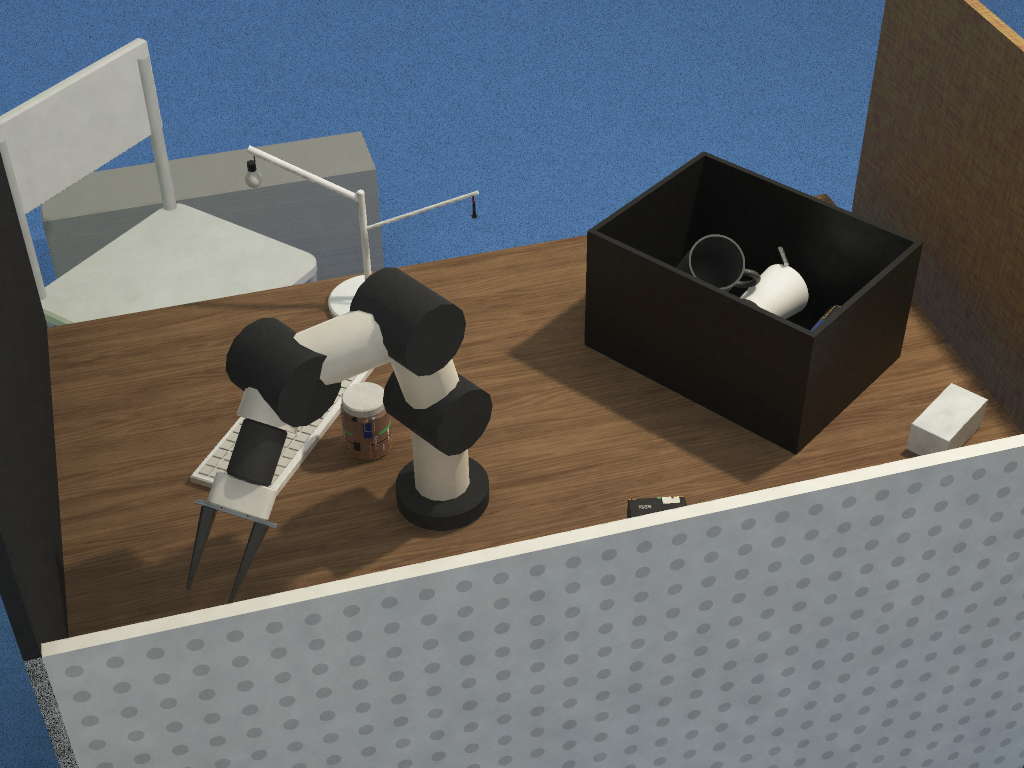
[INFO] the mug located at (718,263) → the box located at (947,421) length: 0.43 m.
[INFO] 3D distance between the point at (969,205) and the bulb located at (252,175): 1.13 m.
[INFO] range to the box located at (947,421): 2.16 m.
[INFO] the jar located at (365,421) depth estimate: 2.13 m.
